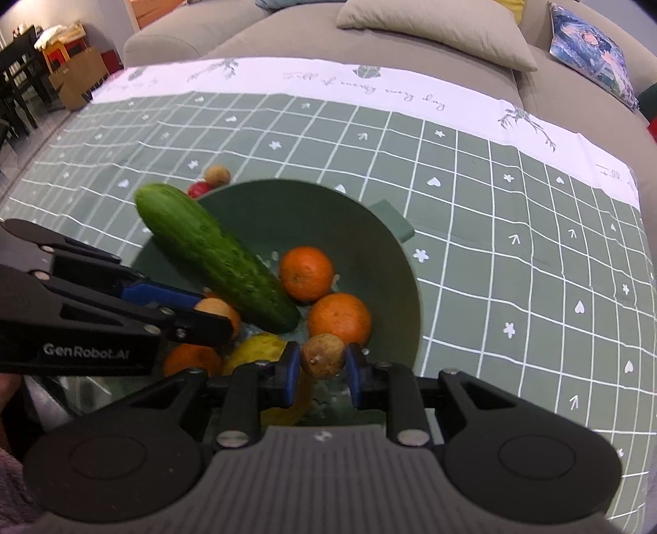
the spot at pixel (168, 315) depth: 12.3 centimetres
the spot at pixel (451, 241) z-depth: 27.7 centimetres
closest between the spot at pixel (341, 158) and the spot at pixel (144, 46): the spot at pixel (341, 158)
